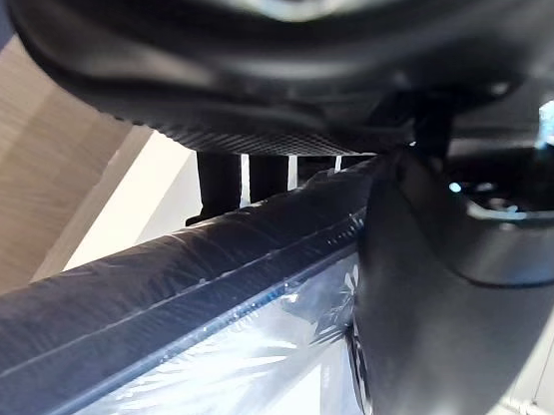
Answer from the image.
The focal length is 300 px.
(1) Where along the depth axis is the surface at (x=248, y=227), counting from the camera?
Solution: Looks like 7.8 cm.
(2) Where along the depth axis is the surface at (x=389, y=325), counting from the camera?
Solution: Looks like 5.9 cm.
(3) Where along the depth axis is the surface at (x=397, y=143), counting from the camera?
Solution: Looks like 6.1 cm.
